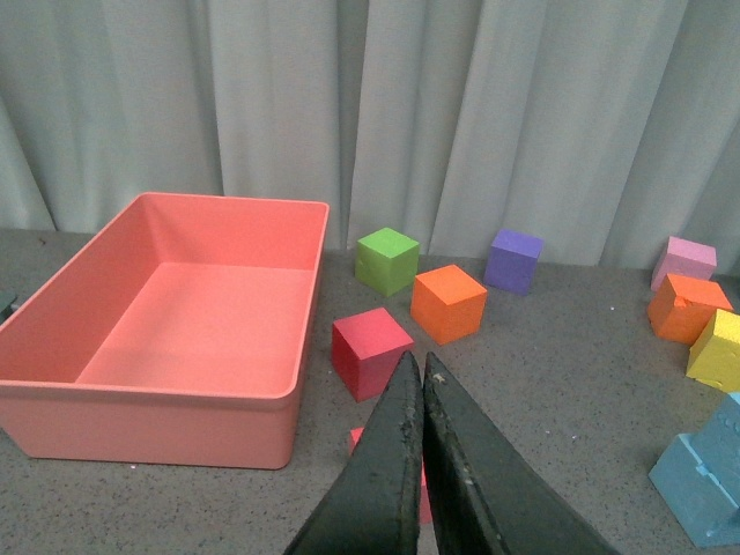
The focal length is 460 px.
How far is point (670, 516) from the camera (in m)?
0.38
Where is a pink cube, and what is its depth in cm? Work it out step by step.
Position in the image: (368, 340)
Opposite edges: (339, 373), (397, 322)
Size in the image = sqrt((397 - 339)^2 + (373 - 322)^2) = 77 px
True size: about 8.0 cm
Depth = focal length * true size / size in the image = 460 * 8.0 / 77 = 47.8 cm
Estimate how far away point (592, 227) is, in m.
0.69
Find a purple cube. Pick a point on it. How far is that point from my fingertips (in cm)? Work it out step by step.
Where the fingertips would meet: at (416, 368), depth: about 10.2 cm
Purple cube: at (515, 251), depth: about 61.5 cm
Forward = object depth - fingertip depth = 61.5 - 10.2 = 51.3 cm
Right of the fingertips: about 18.4 cm
Down from the fingertips: about -6.2 cm
Straight-line distance = sqrt(forward^2 + right^2 + down^2) = sqrt(51.3^2 + 18.4^2 + (-6.2)^2) = 54.9 cm
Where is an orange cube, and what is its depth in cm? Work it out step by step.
Position in the image: (685, 303)
Opposite edges: (682, 343), (697, 278)
Size in the image = sqrt((697 - 682)^2 + (343 - 278)^2) = 67 px
True size: about 8.4 cm
Depth = focal length * true size / size in the image = 460 * 8.4 / 67 = 57.7 cm
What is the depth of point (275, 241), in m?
0.63
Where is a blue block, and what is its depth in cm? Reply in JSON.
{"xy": [702, 505], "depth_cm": 35.4}
